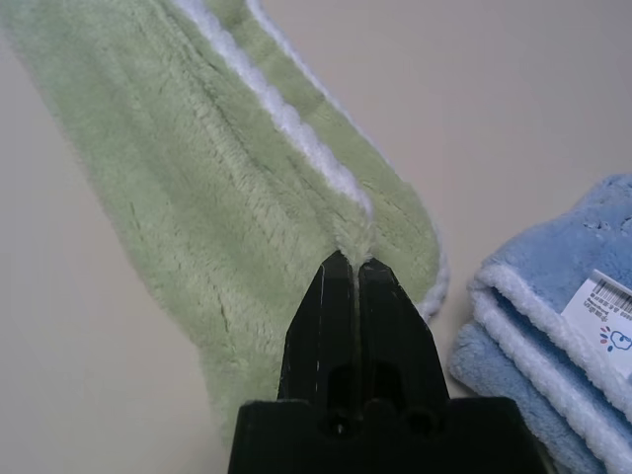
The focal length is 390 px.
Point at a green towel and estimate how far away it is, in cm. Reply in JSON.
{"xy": [231, 175], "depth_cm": 15.9}
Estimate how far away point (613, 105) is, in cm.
28.2
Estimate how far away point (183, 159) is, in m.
0.162
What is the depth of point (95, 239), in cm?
15.4
